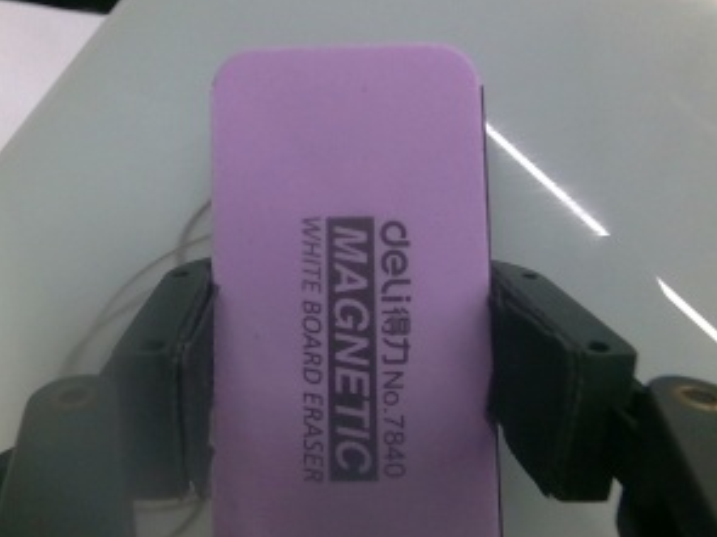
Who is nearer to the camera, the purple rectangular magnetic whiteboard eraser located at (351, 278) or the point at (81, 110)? The purple rectangular magnetic whiteboard eraser located at (351, 278) is closer.
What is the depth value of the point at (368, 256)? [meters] Close to 0.082 meters.
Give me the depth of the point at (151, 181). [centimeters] It's roughly 15.2 centimeters from the lens.
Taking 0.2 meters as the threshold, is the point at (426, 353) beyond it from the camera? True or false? false
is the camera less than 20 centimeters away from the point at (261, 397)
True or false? true
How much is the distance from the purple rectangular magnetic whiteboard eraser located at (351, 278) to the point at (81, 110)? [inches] Best guess: 5.2 inches.
